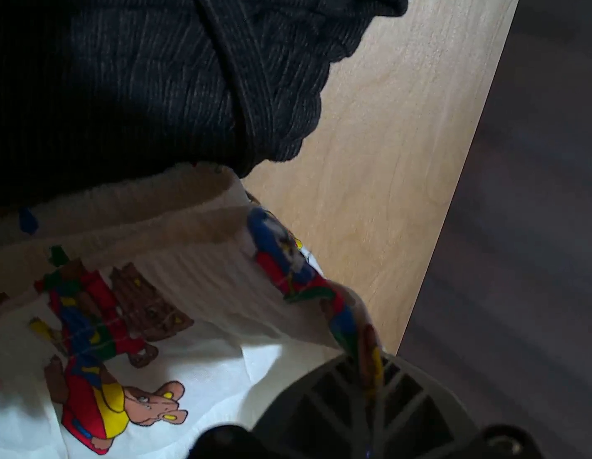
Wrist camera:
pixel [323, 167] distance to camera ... 0.20 m
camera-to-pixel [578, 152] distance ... 0.64 m
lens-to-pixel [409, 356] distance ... 1.16 m
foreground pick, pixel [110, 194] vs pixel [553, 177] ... pixel [110, 194]
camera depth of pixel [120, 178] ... 0.13 m
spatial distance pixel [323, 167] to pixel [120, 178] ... 0.10 m
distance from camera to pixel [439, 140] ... 0.25 m
